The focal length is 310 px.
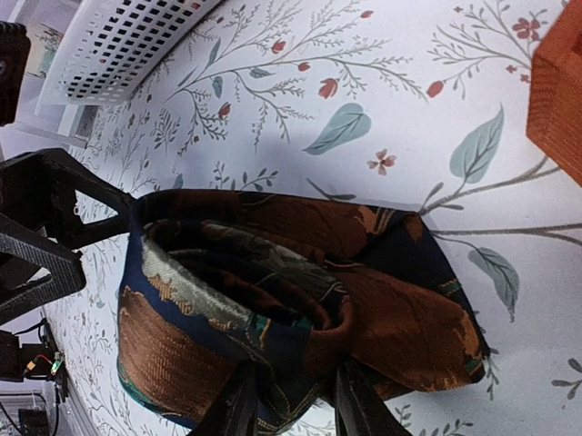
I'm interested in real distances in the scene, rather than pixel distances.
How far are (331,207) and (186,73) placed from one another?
19.6cm

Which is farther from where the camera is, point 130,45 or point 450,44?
point 130,45

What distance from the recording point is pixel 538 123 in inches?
2.70

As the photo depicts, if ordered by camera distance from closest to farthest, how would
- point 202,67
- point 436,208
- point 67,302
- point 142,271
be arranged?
1. point 142,271
2. point 436,208
3. point 202,67
4. point 67,302

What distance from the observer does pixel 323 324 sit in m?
0.089

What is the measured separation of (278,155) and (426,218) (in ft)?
0.259

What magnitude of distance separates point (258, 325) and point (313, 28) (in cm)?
15.7

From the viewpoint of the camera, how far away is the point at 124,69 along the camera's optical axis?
0.838 feet

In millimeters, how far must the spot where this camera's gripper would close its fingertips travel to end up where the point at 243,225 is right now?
58

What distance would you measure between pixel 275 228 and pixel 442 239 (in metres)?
0.063

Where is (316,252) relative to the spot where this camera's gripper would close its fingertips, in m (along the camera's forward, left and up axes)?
(0.018, -0.007, 0.039)

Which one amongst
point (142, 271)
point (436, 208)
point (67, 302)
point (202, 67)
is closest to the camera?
point (142, 271)

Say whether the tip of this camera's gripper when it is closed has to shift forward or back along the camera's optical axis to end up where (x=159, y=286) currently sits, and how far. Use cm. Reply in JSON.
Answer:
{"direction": "back", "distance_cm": 1.7}

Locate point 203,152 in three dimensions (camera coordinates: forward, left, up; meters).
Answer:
(0.194, 0.058, 0.041)

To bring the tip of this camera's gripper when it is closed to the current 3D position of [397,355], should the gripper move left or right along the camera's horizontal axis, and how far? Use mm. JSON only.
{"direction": "right", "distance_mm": 32}

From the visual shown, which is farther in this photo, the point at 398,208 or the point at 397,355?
the point at 398,208

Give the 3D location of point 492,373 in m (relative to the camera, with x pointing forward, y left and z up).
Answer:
(0.079, -0.066, -0.053)

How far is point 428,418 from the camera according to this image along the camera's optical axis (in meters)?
0.088

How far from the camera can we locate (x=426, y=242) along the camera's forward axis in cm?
10.0

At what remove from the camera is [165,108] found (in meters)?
0.245

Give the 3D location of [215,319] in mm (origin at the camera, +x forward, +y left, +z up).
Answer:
(74, 19, -26)

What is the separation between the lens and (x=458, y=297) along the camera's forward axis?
0.090m

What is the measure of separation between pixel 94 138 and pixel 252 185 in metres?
0.376

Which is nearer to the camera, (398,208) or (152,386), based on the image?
(152,386)

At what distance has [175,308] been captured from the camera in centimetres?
7.6

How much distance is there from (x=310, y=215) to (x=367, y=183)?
27 millimetres

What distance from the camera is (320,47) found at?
14.8 cm
